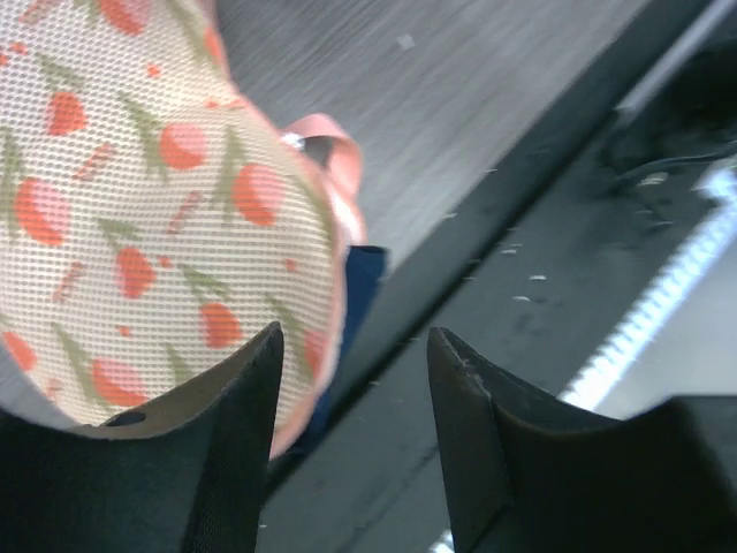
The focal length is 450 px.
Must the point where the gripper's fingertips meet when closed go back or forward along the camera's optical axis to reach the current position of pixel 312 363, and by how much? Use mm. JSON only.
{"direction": "forward", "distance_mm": 40}

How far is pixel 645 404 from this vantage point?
32.3 cm

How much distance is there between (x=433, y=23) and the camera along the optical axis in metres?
0.29

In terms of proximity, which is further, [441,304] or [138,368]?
[441,304]

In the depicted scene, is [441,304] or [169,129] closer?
[169,129]

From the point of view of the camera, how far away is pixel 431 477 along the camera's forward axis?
0.29m

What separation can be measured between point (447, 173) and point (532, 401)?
0.23 meters

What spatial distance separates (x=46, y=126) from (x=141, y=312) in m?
0.09

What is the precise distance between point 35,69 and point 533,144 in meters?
0.29

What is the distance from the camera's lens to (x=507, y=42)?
0.987 feet

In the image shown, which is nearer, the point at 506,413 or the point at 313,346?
the point at 506,413

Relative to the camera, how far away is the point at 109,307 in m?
0.20

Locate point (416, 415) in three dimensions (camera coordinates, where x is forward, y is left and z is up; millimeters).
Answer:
(287, -30, -87)

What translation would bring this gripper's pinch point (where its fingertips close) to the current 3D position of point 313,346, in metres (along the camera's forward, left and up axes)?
(0.039, 0.020, -0.010)

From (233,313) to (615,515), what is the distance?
0.17m

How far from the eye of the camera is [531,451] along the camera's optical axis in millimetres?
62

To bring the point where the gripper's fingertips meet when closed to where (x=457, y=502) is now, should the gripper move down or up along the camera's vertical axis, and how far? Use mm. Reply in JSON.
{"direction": "down", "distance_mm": 36}

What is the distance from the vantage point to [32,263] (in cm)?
19.7

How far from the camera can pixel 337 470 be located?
0.28 meters

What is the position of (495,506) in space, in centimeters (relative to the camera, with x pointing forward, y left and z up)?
(7.8, -2.2, -4.0)

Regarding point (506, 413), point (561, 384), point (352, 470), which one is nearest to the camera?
point (506, 413)

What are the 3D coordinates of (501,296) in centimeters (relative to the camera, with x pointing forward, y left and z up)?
(29.9, -8.7, -1.2)

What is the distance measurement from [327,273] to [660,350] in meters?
0.27

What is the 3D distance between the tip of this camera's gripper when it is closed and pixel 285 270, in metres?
0.06

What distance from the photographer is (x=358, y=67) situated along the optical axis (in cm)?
28.1

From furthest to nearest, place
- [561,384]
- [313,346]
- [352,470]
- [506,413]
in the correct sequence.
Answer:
1. [561,384]
2. [352,470]
3. [313,346]
4. [506,413]

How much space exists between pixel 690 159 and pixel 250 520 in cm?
36.5
